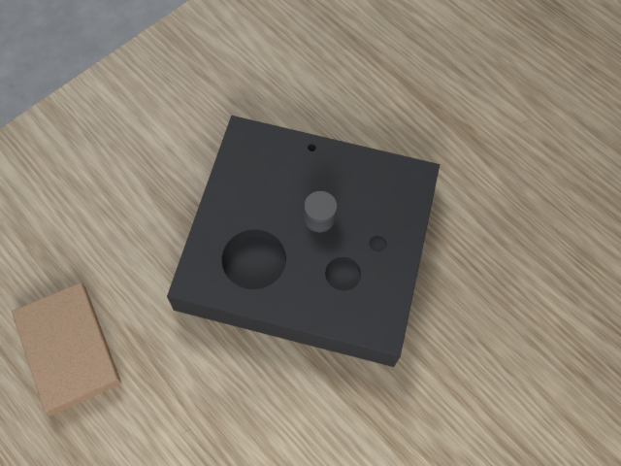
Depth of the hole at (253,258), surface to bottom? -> 1.3 cm.
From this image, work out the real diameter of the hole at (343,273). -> 2.5 cm.
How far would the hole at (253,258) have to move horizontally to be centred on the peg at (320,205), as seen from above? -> 5.6 cm.
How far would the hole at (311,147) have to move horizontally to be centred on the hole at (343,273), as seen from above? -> 10.2 cm.
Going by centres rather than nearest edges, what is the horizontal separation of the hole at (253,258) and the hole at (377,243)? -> 8.7 cm.
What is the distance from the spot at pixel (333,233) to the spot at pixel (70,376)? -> 20.2 cm.
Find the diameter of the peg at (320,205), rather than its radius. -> 2.2 cm.
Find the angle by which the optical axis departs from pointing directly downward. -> 24°.
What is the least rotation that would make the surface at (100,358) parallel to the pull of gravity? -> 90°.
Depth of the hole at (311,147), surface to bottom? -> 0.8 cm.
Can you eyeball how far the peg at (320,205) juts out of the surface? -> 2.0 cm.
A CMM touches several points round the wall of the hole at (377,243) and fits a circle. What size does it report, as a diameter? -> 1.2 cm.
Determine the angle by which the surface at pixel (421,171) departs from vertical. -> 90°.
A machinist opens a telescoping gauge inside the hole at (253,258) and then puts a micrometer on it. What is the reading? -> 4.5 cm.
